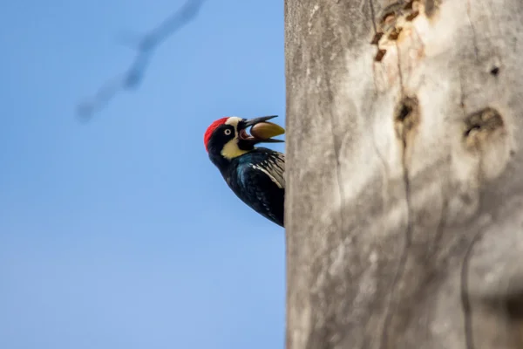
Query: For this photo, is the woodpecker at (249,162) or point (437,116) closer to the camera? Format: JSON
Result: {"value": "point (437,116)"}
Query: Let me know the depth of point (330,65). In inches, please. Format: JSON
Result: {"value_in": 21.5}
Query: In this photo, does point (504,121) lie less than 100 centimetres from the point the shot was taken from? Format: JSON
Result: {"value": true}
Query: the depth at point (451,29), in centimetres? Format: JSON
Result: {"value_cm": 53.0}
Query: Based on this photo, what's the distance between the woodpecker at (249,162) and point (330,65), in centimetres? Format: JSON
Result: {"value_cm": 38.8}
